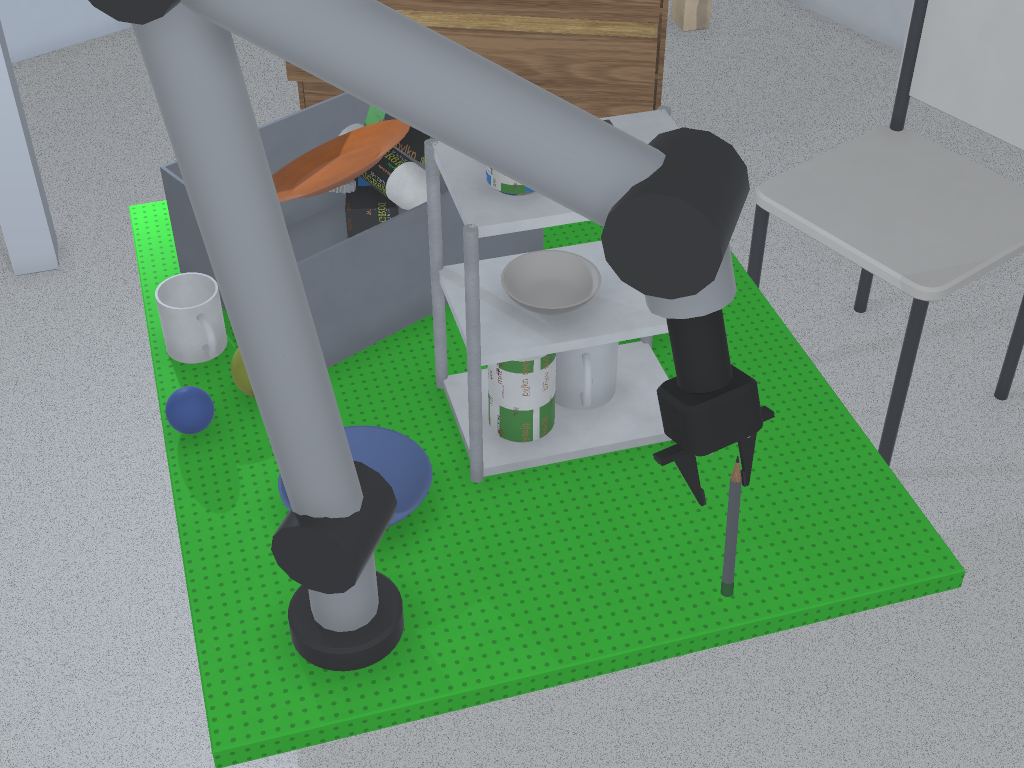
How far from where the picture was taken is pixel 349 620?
1.351 meters

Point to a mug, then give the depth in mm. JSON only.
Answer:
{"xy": [194, 324], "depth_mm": 1699}

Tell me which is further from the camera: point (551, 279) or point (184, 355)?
point (184, 355)

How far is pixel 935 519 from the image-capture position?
258.1 centimetres

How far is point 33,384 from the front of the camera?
2.887 meters

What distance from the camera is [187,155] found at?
1.039m

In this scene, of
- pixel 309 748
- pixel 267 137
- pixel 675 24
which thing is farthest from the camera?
pixel 675 24

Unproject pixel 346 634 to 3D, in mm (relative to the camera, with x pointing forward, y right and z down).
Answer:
(1358, -164, 248)

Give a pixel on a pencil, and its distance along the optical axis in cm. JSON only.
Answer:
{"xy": [731, 531], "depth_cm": 113.2}

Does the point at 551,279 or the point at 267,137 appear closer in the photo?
the point at 551,279

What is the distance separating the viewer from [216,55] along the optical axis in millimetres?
998

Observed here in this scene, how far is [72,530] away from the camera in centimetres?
256.5

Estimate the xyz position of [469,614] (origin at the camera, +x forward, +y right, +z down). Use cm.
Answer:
(142.2, -4.4, 23.9)

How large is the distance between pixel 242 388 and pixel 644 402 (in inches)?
19.08

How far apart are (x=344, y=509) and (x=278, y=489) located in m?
0.271

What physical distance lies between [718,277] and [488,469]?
0.625 m

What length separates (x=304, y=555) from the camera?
127.6cm

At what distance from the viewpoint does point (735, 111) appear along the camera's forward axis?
12.360 ft

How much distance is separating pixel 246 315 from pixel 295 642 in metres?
0.401
